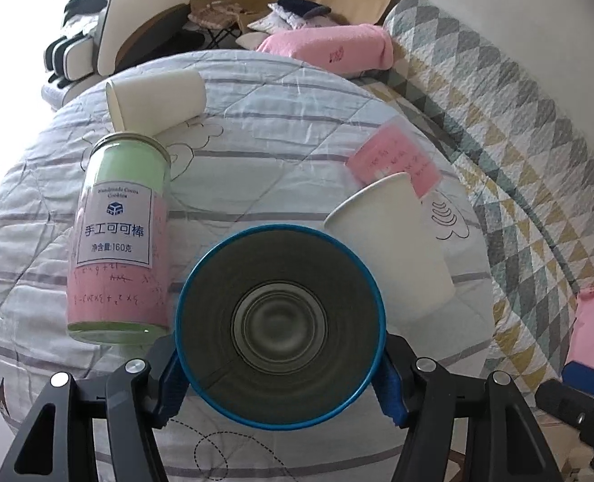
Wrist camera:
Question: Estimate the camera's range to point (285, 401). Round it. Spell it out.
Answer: Eight centimetres

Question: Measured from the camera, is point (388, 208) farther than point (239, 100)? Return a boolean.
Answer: False

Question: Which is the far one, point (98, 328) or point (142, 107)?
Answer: Point (142, 107)

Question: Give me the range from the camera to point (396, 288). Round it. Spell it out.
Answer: Seventeen centimetres

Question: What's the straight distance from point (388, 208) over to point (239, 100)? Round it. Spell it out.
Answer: Twenty-two centimetres

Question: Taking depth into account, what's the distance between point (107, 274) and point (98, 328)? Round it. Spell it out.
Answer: Three centimetres

